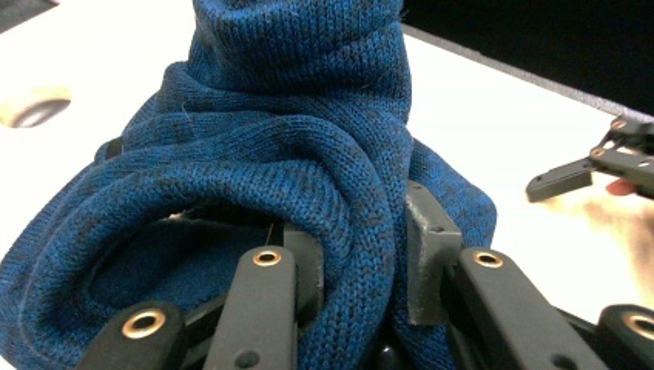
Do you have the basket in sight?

Nope

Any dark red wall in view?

Nope

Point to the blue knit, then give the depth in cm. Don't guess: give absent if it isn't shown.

<293, 154>, 9 cm

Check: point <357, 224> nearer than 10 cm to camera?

Yep

